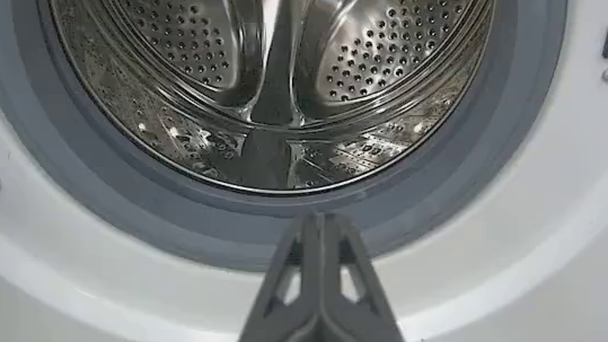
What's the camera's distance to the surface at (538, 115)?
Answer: Close to 34.3 centimetres.
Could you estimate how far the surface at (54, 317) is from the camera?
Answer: Around 42.5 centimetres.
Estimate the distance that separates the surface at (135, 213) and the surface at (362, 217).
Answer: It's about 16.3 centimetres.
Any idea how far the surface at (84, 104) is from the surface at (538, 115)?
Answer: My estimate is 32.4 centimetres.
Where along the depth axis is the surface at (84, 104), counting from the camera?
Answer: 42.7 centimetres.
